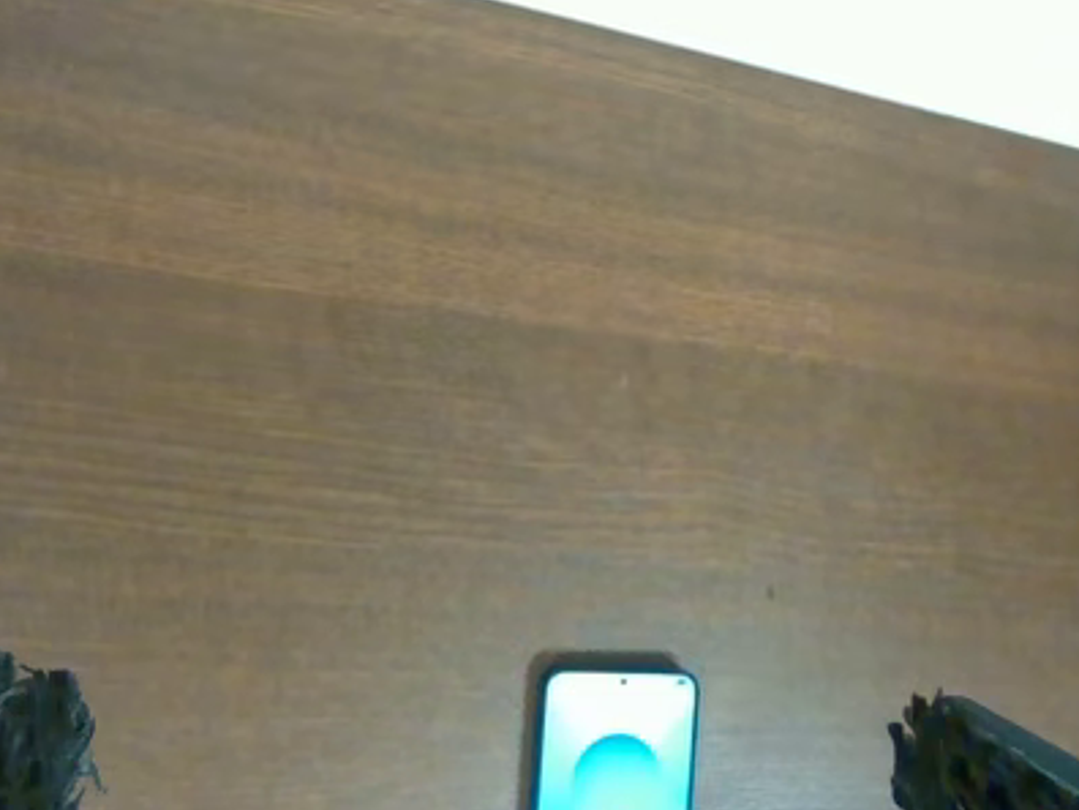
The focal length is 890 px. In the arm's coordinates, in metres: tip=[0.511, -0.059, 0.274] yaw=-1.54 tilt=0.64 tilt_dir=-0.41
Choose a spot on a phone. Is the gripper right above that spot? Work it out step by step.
Phone: at (614, 737)
Going straight down, the gripper lands at: (295, 579)
Offset right in the image ≈ 0.141 m
Offset up in the image ≈ -0.070 m
Image right, in the arm's axes = (cos(yaw), sin(yaw)) = (cos(-1.54), sin(-1.54)) = (0.031, -1.000)
Image up, in the arm's axes = (-sin(yaw), cos(yaw)) = (1.000, 0.031)
Move = offset right · image right + offset up · image up = 0.141 · (0.031, -1.000) + (-0.070) · (1.000, 0.031) = (-0.066, -0.143) m
New position = tip + move = (0.511, -0.059) + (-0.066, -0.143) = (0.445, -0.202) m
Distance to move = √((-0.066)² + (-0.143)²) = 0.157 m
Lined up (within 0.02 m)? 0.157 ≥ 0.02, so no
